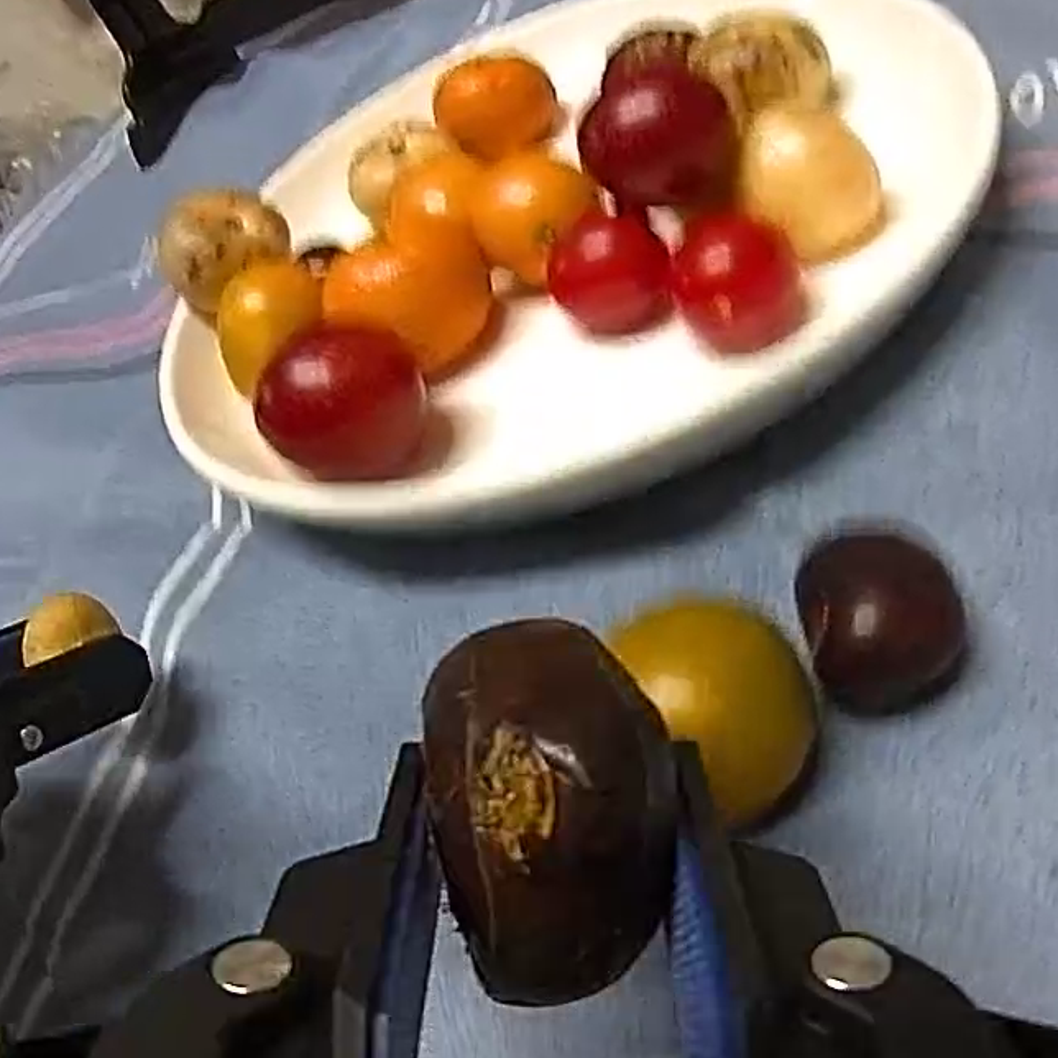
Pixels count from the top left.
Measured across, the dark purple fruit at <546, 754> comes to 2.7 centimeters.
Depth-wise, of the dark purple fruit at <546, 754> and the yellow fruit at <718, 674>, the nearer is the dark purple fruit.
